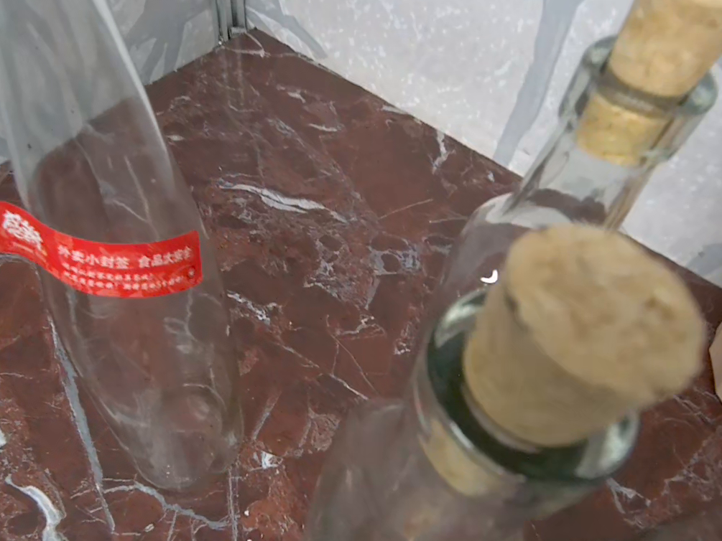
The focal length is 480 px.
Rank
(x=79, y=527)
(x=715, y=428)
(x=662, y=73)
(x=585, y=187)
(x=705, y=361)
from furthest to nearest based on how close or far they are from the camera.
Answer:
(x=705, y=361) → (x=715, y=428) → (x=79, y=527) → (x=585, y=187) → (x=662, y=73)

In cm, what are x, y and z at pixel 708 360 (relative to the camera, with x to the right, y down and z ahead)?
(26.9, 6.7, 39.6)

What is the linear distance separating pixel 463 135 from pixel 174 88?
319 millimetres

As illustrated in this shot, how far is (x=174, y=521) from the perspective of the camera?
278mm

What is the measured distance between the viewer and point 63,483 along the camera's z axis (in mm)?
281

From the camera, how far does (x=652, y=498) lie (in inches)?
12.79

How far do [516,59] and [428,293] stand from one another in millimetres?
231

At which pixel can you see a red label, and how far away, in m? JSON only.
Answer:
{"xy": [95, 260], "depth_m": 0.151}

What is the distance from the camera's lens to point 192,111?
51.0 cm

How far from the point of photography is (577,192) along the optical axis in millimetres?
137

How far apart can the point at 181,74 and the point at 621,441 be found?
566mm

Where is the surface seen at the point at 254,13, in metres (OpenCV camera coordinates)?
(-0.139, -0.304, 0.634)

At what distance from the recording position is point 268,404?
33.0 cm

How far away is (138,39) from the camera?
0.566 m

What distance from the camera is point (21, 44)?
0.376 ft

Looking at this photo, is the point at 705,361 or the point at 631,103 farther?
the point at 705,361

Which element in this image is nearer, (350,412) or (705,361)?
(350,412)

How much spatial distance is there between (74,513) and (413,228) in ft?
1.079

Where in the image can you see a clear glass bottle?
(135, 386)
